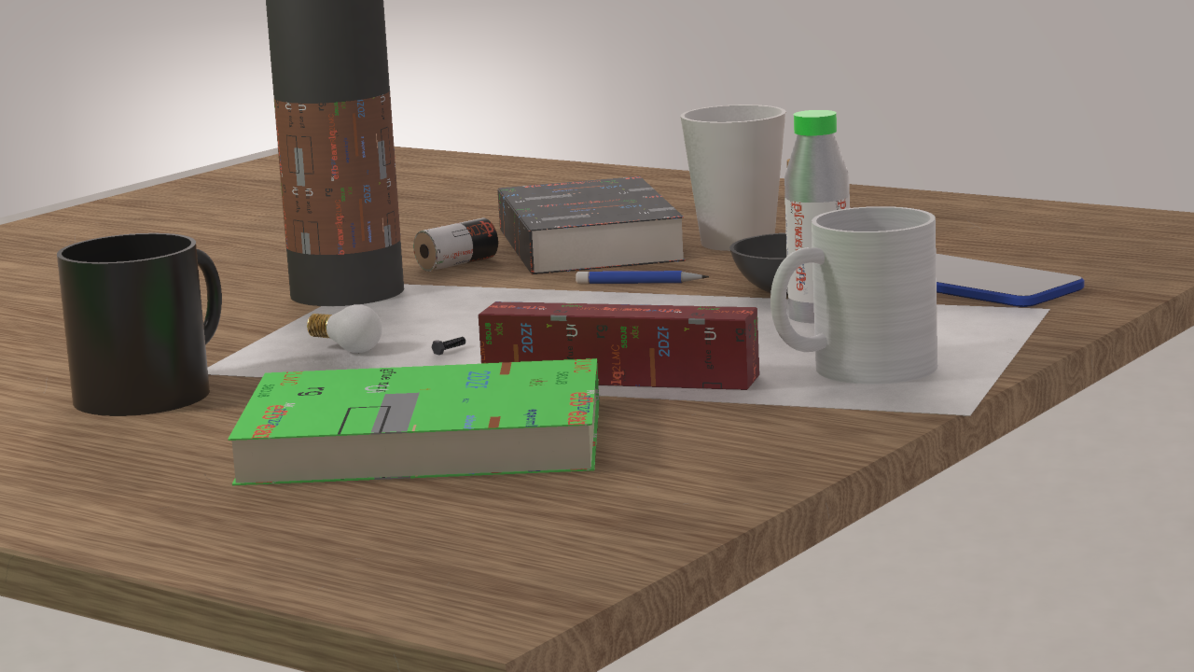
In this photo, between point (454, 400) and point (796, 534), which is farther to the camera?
point (454, 400)

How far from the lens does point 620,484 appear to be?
4.653 feet

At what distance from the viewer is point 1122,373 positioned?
4.937 meters

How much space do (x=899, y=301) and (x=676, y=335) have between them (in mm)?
144

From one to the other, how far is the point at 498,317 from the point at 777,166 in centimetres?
43.2

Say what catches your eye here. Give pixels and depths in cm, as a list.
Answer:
- bolt [447,344]: 172.3 cm
- phone [1001,282]: 180.9 cm

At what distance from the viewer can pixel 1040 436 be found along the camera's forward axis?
4561 millimetres

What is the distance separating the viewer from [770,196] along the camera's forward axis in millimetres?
1988

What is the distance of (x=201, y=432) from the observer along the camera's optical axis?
1.564m

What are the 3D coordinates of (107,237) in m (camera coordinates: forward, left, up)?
(1.664, 0.329, 0.066)

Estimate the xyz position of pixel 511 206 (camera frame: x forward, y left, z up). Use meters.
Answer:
(2.033, 0.070, 0.106)

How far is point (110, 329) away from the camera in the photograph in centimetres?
159.6

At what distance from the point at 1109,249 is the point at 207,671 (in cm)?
205.2

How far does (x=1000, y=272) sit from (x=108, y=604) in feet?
2.583

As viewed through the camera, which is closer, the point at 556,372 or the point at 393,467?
the point at 393,467

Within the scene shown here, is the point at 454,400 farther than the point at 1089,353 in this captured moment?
No

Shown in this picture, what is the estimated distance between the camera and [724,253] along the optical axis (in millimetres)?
1984

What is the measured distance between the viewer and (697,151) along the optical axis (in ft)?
6.482
